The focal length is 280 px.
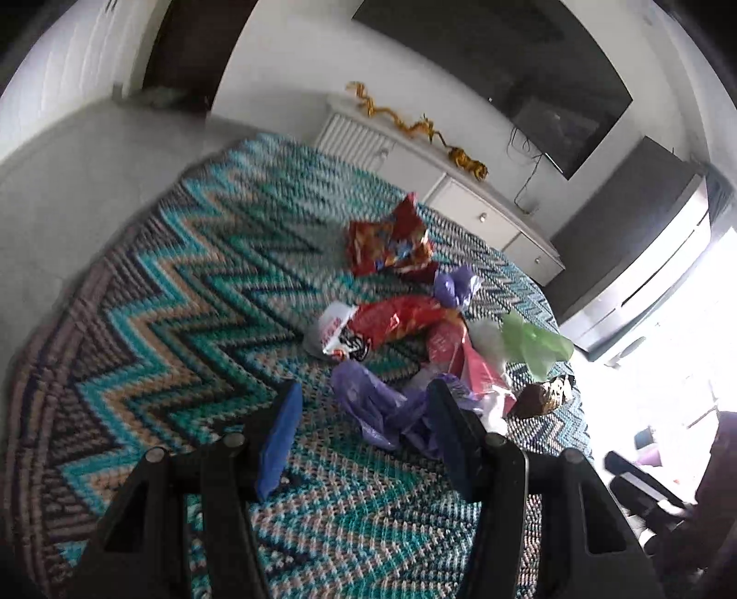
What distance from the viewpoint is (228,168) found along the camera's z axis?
0.24m

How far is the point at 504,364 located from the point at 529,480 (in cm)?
17.6

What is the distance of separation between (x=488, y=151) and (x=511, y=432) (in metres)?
1.60

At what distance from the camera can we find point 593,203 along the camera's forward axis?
4.852 feet

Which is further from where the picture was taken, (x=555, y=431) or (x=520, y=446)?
(x=555, y=431)

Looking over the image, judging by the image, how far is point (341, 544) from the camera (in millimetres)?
106

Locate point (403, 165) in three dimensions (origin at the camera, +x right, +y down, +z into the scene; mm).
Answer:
(171, -648, 1146)

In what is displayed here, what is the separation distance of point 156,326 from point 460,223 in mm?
1490

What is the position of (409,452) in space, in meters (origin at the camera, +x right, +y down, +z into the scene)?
(0.027, 0.088, 0.159)

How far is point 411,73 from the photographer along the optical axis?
3.219ft

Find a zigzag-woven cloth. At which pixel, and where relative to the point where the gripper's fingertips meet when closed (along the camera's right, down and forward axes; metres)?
[184, 323], offset (-0.102, -0.027, 0.005)

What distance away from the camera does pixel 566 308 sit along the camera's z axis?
5.200 ft

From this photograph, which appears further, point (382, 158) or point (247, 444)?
point (382, 158)

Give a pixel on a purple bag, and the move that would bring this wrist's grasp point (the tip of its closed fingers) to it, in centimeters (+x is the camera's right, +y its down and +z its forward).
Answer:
[382,405], offset (0.9, 1.6, 1.4)

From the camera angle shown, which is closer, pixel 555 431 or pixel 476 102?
pixel 555 431

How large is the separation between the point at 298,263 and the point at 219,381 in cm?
10.9

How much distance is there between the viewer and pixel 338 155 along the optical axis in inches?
43.25

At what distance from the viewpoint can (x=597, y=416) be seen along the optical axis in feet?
4.90

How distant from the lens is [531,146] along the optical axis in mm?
1260
